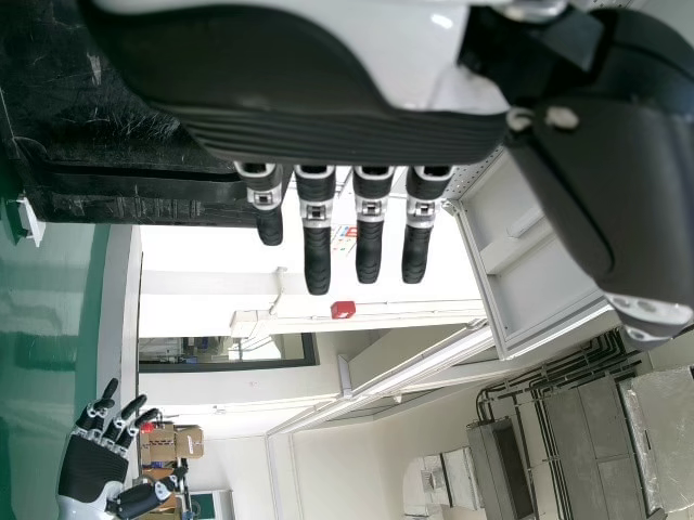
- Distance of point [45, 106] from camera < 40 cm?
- yes
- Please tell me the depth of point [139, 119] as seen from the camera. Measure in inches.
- 11.0 in
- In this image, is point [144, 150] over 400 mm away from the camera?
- no
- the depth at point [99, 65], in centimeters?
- 23.6 cm
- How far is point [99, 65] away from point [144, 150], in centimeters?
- 7.9 cm
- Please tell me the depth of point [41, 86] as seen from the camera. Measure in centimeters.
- 22.9 cm
